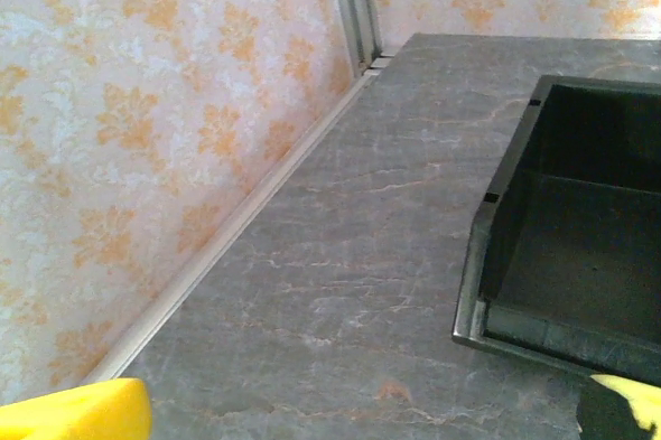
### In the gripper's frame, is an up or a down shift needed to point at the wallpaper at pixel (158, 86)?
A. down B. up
B

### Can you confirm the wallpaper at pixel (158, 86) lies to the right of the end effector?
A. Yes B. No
B

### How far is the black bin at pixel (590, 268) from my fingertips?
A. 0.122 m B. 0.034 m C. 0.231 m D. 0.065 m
C

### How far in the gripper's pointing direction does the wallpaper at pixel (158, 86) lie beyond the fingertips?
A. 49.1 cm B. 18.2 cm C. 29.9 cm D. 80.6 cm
C

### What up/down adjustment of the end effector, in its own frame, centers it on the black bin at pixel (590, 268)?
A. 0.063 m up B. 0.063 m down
B

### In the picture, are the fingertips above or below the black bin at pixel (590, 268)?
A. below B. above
A

